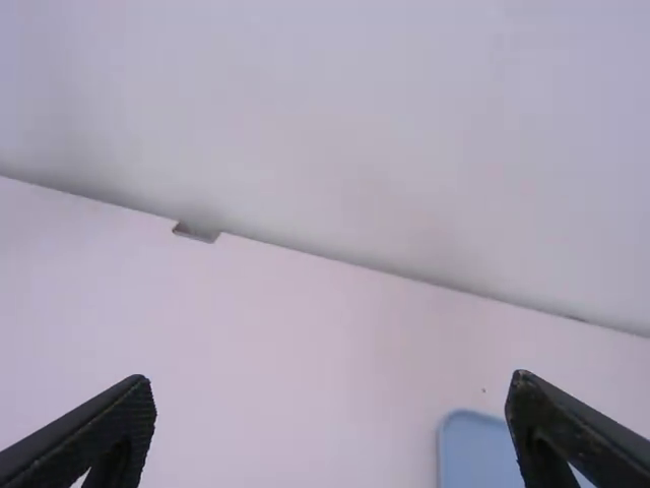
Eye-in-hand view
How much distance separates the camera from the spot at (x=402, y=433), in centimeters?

39.5cm.

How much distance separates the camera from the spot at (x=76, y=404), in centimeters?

36.3cm.

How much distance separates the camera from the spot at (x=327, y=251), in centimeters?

60.9cm.

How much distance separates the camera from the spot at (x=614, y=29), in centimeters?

38.0cm.

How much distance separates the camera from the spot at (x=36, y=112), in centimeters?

55.8cm.

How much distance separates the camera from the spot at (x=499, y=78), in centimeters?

42.5cm.

